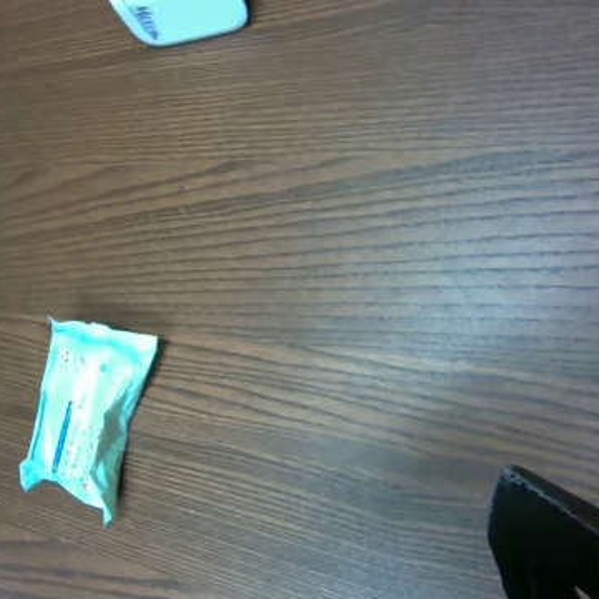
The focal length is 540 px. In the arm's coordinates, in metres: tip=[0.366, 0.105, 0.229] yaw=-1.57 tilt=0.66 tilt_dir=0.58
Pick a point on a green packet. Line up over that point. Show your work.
Green packet: pixel (100, 358)
Going straight down, the gripper lands at: (387, 399)
Gap right in the image ≈ -0.186 m
Gap up in the image ≈ 0.023 m
Image right, in the arm's axes = (cos(yaw), sin(yaw)) = (cos(-1.57), sin(-1.57)) = (0.001, -1.000)
Image up, in the arm's axes = (-sin(yaw), cos(yaw)) = (1.000, 0.001)
Move = gap right × image right + gap up × image up = -0.186 × (0.001, -1.000) + 0.023 × (1.000, 0.001) = (0.023, 0.186) m
Goal = tip + move = (0.366, 0.105) + (0.023, 0.186) = (0.389, 0.291) m
Length of the move = √(0.023² + 0.186²) = 0.187 m
Lined up before moving (within 0.02 m)? 0.187 ≥ 0.02, so no
